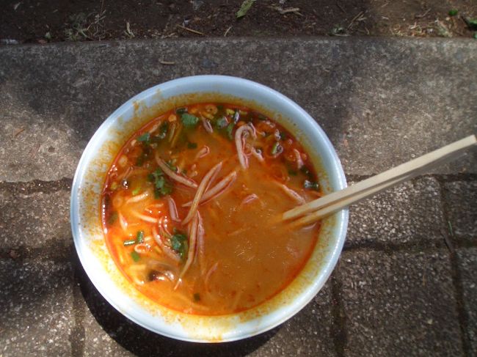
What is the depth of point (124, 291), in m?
0.32
